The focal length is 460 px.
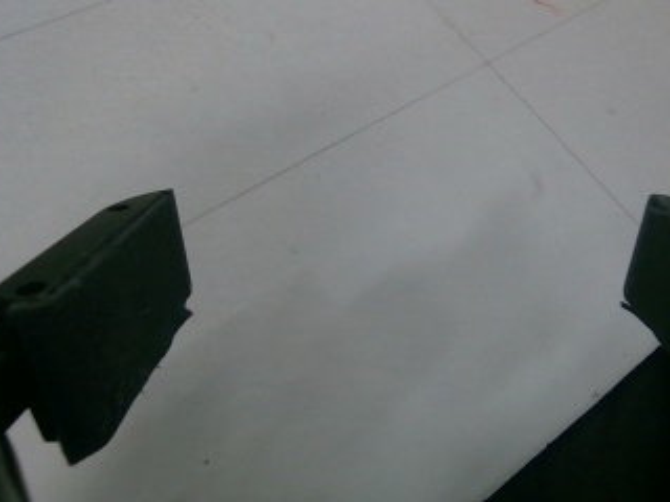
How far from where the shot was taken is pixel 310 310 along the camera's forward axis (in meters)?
0.130

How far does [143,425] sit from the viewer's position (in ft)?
0.394

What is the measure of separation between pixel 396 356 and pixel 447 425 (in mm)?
22

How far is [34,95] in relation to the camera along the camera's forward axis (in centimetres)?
15.8

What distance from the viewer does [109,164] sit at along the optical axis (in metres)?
0.148

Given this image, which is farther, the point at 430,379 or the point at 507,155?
the point at 507,155

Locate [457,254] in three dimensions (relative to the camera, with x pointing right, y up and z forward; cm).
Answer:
(3.7, -0.1, 13.6)

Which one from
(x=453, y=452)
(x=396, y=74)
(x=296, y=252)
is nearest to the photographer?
(x=453, y=452)

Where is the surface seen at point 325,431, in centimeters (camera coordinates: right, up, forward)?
(-0.2, -4.7, 11.9)

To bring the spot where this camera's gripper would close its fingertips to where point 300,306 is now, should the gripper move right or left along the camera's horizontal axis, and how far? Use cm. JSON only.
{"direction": "left", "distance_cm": 2.5}

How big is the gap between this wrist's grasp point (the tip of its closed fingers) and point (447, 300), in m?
0.035

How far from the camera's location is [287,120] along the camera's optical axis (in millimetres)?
153

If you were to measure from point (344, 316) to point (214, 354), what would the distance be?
36 millimetres

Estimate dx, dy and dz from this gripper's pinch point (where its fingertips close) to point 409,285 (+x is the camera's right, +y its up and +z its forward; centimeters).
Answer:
(0.7, -1.5, 2.6)

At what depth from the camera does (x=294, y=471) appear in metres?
0.116

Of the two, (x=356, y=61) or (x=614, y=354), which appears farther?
(x=356, y=61)

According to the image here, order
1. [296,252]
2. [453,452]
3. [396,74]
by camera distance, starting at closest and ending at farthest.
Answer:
[453,452]
[296,252]
[396,74]

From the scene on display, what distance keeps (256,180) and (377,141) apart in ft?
0.136

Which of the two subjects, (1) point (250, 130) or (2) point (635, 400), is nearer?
(2) point (635, 400)

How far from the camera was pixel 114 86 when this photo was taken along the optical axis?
0.159 m

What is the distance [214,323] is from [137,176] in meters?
0.054

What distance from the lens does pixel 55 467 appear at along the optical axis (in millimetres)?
117

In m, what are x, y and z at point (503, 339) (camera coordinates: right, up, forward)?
(0.048, -0.026, 0.126)

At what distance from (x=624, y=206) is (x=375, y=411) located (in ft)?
0.343

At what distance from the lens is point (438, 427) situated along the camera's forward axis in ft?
0.388

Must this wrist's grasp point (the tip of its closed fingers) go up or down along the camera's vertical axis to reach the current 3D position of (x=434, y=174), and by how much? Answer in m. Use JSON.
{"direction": "up", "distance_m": 0.020}

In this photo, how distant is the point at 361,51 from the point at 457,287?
0.093 metres
